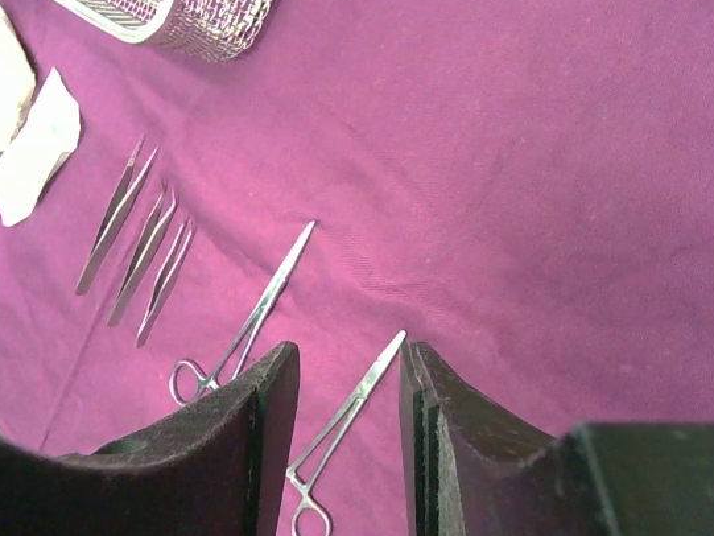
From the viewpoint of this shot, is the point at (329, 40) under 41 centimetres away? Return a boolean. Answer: True
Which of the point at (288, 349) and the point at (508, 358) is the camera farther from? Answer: The point at (508, 358)
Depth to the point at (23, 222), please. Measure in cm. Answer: Approximately 43.3 centimetres
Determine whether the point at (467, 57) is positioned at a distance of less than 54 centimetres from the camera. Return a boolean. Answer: True
